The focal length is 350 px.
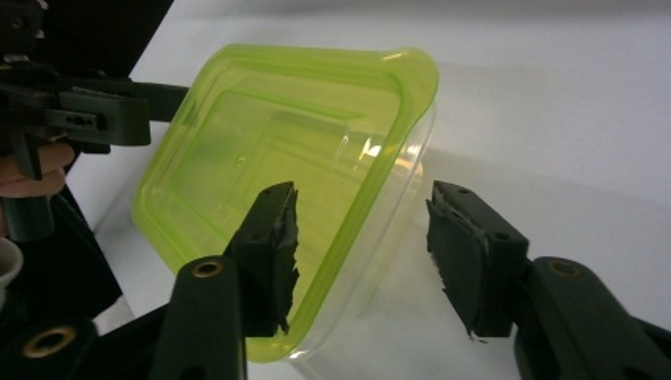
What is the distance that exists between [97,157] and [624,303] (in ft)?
1.52

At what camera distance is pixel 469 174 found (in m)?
0.14

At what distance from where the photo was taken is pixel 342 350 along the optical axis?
14.6cm

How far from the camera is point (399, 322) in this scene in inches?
5.39

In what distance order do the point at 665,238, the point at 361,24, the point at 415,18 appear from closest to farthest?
the point at 665,238
the point at 415,18
the point at 361,24

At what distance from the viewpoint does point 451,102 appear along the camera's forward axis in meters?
0.16

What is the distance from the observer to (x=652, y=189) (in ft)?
0.35

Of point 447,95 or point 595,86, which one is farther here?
point 447,95

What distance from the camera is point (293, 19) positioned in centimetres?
25.7

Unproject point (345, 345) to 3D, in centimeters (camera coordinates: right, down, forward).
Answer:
(0.5, 6.7, 14.6)

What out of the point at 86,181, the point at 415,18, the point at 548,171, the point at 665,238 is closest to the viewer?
the point at 665,238

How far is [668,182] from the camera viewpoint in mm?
105

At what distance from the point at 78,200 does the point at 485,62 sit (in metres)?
0.42

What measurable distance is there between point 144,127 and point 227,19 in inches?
8.11

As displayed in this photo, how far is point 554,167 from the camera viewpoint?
12.4cm

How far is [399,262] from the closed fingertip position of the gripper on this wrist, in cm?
4.5

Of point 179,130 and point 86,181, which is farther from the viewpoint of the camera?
point 86,181

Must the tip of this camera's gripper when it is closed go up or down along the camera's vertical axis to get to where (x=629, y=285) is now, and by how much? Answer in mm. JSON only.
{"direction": "down", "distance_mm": 22}

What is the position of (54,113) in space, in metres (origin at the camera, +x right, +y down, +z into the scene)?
(-0.129, -0.035, 0.156)

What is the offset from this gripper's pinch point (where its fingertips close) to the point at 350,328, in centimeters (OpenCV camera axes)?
(-0.2, 5.3, 3.6)

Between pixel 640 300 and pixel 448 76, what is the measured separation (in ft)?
0.37

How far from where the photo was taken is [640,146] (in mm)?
112

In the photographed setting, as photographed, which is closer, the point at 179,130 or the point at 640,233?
the point at 640,233

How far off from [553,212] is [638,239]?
0.02 m

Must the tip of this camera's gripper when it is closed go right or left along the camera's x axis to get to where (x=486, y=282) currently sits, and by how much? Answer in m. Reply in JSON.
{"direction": "right", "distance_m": 0.020}

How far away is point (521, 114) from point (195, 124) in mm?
164

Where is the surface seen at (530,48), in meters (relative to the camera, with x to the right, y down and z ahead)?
(0.083, -0.060, 0.145)
